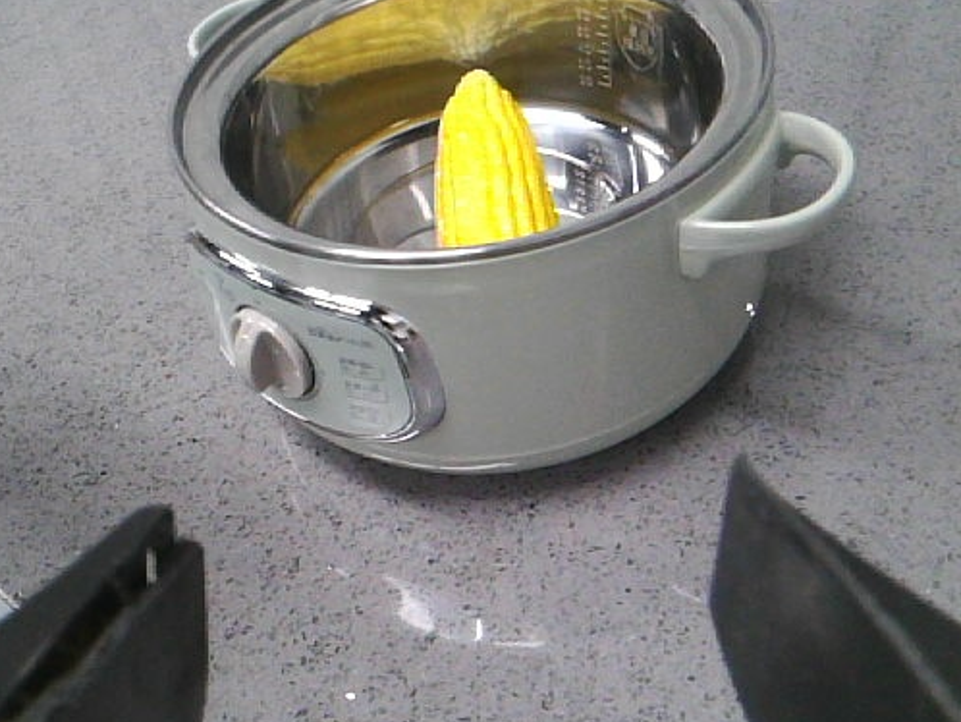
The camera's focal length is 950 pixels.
1. Would moving the corn at (493, 195) a bit to the right, as the camera sees it, bring it sideways closer to the pot side handle at (707, 238)?
yes
2. Going by the picture, should the pot side handle at (707, 238) be shifted right or left to make it more off-centre?
right
